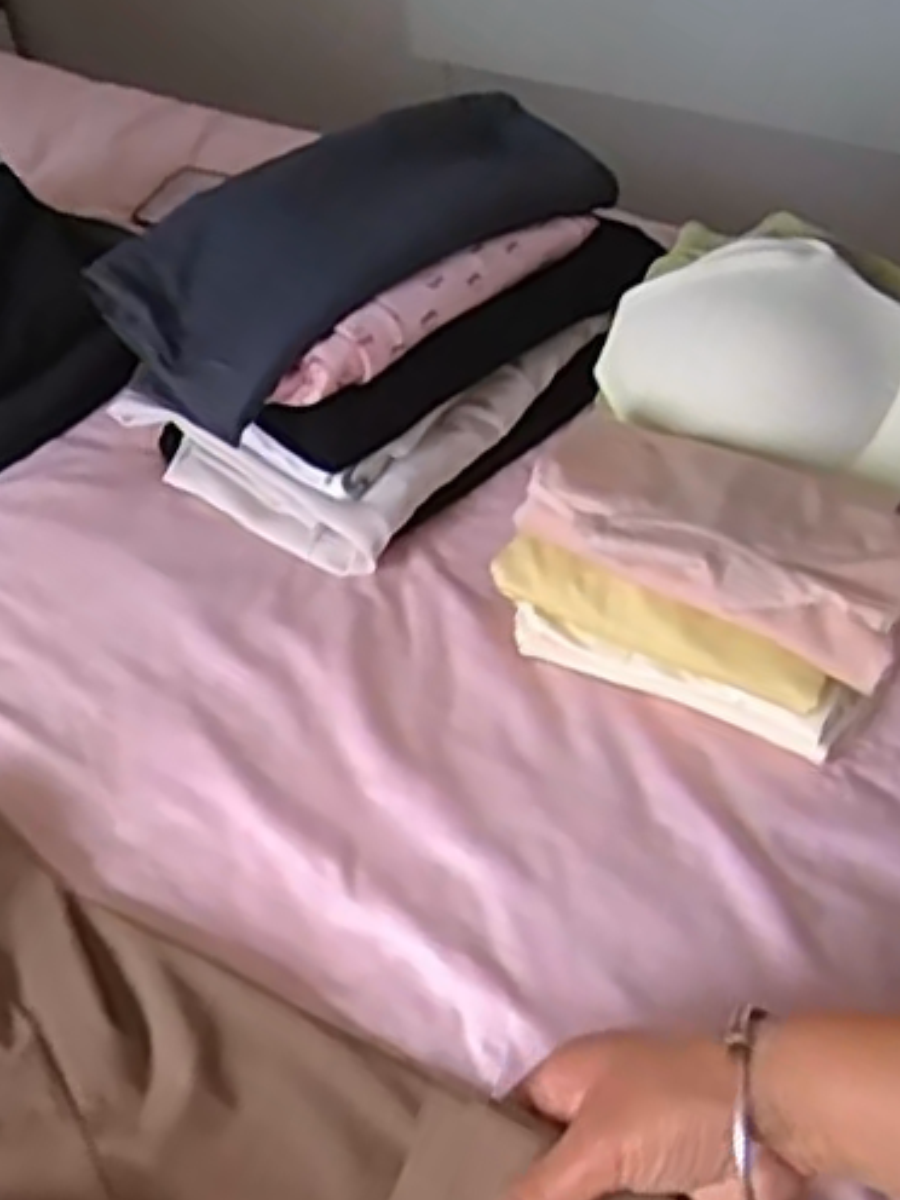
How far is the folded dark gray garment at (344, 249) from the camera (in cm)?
81.6
